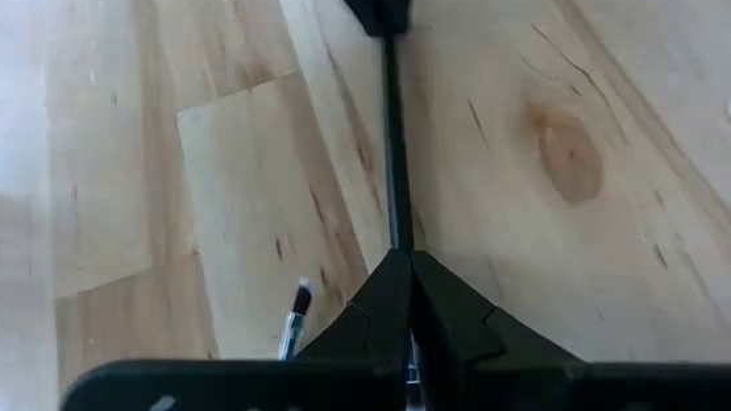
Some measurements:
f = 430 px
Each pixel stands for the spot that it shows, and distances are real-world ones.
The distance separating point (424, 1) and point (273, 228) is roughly 82 millimetres.
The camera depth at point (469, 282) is 98 millimetres.
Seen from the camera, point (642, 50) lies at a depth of 115 millimetres.
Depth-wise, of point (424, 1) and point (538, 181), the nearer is point (538, 181).
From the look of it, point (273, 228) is 111 millimetres from the camera.
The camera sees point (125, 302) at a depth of 109 millimetres.
